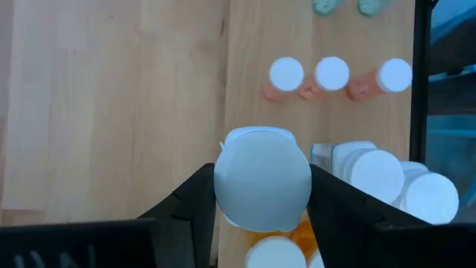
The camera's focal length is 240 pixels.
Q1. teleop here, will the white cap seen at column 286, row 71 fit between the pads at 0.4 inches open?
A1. no

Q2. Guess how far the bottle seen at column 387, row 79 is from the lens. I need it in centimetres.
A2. Looks like 18.9 centimetres.

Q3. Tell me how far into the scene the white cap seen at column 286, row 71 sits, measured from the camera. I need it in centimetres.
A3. 18.5 centimetres or so.

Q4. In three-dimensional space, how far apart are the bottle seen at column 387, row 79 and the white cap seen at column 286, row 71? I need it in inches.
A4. They're about 3.2 inches apart.

